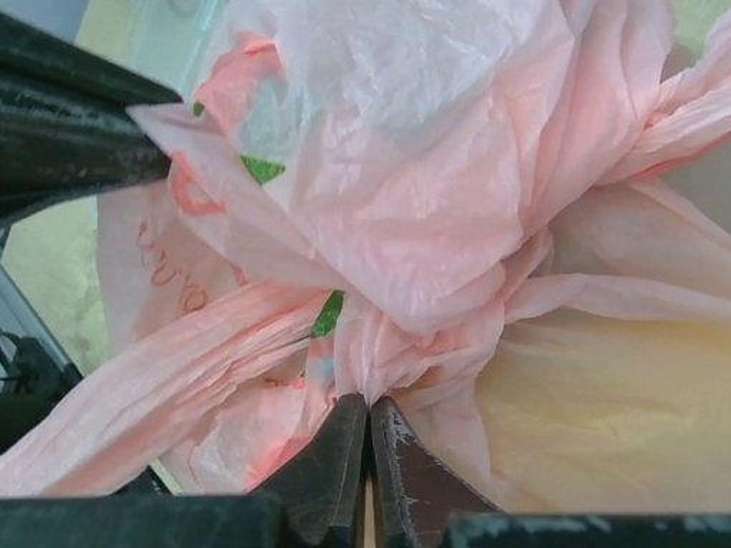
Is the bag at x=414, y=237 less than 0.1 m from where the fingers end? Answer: yes
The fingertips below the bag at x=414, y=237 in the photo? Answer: yes
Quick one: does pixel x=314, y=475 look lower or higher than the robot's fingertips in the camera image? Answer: lower
